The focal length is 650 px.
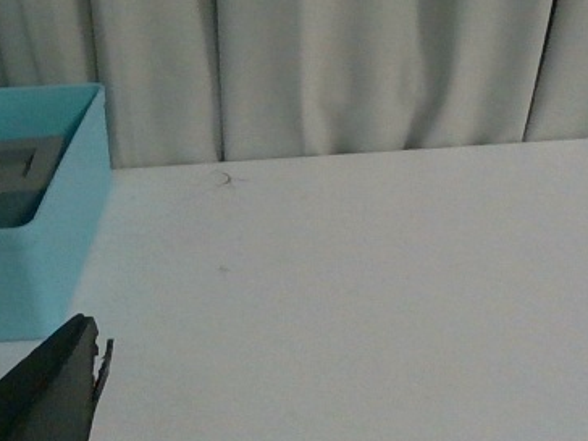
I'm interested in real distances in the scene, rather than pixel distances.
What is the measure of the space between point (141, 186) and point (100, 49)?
0.139m

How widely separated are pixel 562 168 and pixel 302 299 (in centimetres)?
32.4

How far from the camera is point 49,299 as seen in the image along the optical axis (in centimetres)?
44.7

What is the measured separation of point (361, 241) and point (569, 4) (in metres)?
0.300

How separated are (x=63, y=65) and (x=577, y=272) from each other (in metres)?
0.483

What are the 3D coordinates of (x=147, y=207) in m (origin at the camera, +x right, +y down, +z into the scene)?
(-0.138, -0.012, 0.604)

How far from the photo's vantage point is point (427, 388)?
1.407 feet

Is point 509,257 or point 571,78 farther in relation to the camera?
point 571,78

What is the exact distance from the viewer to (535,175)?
64.2 centimetres

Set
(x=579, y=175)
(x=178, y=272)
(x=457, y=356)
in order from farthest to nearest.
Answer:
(x=579, y=175), (x=178, y=272), (x=457, y=356)

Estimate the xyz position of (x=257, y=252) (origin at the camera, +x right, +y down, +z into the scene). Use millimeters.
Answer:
(-31, 27, 547)

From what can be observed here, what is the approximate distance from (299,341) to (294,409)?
0.059m

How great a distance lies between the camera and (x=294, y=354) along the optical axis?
1.494 ft

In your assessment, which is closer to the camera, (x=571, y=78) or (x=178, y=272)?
(x=178, y=272)

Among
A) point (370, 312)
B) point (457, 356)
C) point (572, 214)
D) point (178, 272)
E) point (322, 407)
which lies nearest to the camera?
point (322, 407)

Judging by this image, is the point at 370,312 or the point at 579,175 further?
the point at 579,175

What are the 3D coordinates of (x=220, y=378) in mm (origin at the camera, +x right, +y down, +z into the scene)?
(-49, 105, 437)

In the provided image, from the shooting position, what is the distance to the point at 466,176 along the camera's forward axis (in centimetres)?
64.2

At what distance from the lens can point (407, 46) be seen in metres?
0.618

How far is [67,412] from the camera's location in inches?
3.49

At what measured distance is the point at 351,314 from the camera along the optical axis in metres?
0.486

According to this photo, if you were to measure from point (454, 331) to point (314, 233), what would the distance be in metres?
0.155

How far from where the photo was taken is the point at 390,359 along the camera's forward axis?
450 millimetres
